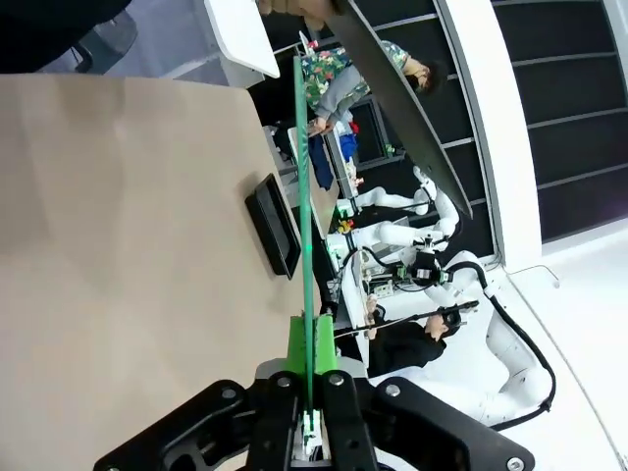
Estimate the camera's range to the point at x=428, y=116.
4266 mm.

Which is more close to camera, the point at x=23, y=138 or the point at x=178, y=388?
The point at x=23, y=138.

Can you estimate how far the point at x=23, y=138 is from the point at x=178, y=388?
273 mm.

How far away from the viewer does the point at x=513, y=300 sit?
3955 mm.

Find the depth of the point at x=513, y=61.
3785 mm.

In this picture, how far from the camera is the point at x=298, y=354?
125 mm.

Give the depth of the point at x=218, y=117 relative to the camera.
584 mm.

